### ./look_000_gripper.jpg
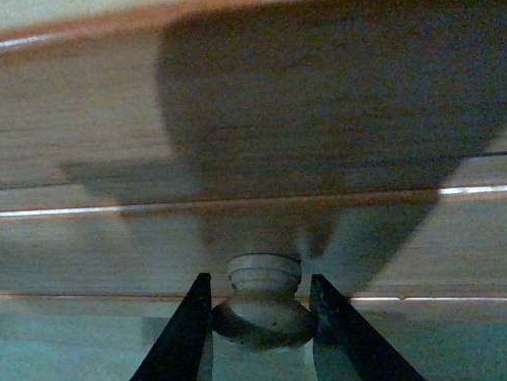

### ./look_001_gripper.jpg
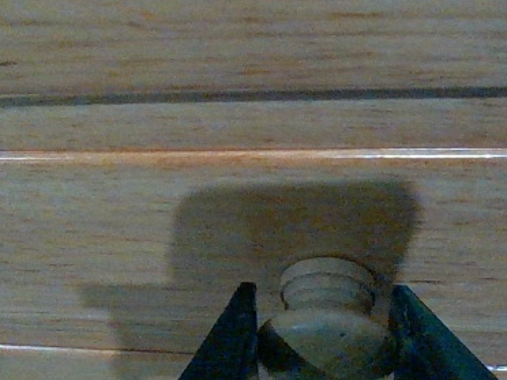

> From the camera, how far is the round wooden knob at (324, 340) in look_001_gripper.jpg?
Approximately 86 mm.
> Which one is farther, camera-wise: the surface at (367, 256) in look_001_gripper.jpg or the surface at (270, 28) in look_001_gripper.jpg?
The surface at (367, 256) in look_001_gripper.jpg, it's more distant.
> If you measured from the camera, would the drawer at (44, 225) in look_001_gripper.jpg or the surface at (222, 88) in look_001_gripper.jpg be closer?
The surface at (222, 88) in look_001_gripper.jpg, by the look of it.
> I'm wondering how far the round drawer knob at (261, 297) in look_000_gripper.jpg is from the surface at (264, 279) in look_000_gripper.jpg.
My estimate is 5 mm.
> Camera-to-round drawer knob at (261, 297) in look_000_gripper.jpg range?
Looks like 88 mm.
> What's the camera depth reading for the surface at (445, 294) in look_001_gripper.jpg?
Somewhere near 102 mm.
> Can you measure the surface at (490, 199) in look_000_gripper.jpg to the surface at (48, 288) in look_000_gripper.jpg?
About 133 mm.
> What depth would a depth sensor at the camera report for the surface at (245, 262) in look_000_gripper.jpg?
I'd estimate 95 mm.
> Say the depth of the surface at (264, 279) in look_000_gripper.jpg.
Looks like 92 mm.
